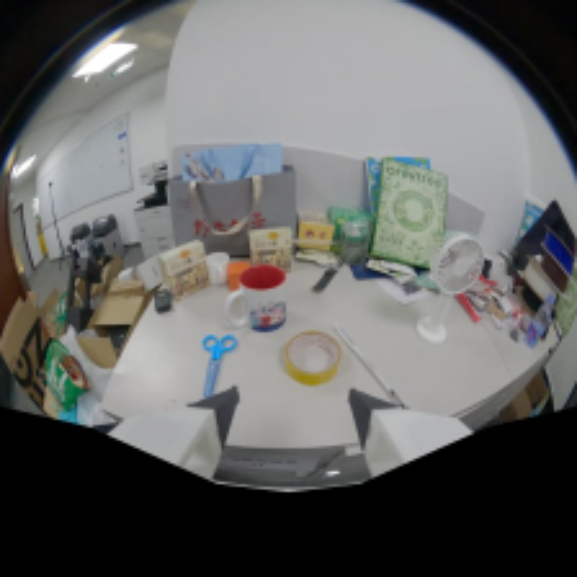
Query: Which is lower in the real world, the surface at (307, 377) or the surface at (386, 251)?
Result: surface at (307, 377)
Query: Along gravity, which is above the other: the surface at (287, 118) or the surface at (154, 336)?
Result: surface at (287, 118)
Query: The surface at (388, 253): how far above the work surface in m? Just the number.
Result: 0.050
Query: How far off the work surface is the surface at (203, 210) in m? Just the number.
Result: 0.169
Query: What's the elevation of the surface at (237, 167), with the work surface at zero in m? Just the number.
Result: 0.256
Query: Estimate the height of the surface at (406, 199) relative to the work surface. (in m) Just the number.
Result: 0.195
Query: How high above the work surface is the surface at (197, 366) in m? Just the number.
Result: 0.000
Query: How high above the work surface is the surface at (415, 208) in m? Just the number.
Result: 0.177
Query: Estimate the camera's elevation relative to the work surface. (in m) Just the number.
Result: 0.298
